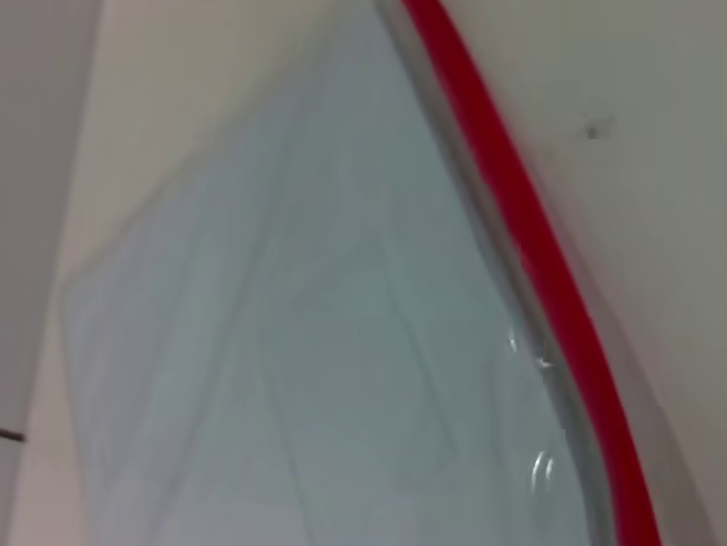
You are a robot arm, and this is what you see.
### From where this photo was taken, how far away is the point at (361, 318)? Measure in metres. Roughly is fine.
0.30 metres

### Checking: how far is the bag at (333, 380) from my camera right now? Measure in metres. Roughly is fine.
0.30 metres

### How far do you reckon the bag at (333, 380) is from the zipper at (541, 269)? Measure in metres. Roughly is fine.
0.09 metres

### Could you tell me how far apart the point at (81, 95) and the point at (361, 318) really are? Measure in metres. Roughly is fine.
0.30 metres

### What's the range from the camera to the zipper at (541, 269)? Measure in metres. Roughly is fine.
0.26 metres

